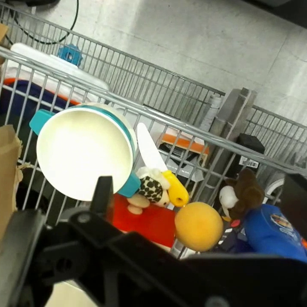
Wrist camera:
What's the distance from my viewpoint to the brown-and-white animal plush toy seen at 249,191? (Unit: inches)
about 15.8 in
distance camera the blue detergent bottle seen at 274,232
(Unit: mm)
about 379 mm
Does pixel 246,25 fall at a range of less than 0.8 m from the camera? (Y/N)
N
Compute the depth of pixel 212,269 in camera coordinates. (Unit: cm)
about 9.0 cm
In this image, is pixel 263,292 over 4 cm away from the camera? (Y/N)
Y
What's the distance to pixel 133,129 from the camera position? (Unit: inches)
about 17.0 in
